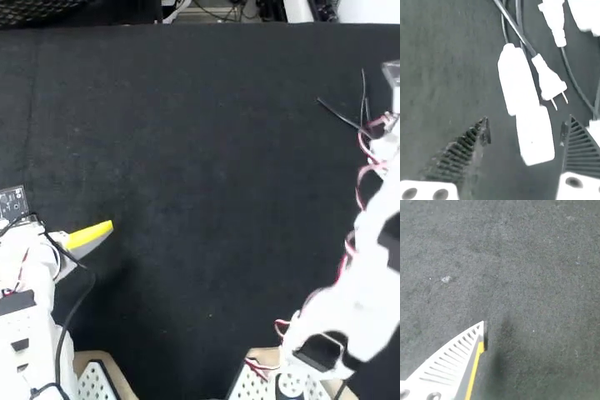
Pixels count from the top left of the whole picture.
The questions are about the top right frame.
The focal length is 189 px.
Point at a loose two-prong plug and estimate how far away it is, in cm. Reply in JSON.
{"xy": [551, 83], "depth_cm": 18.4}
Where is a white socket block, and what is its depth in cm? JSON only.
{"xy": [536, 139], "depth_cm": 19.2}
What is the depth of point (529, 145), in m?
0.19
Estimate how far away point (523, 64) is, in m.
0.18
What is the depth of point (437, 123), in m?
0.18
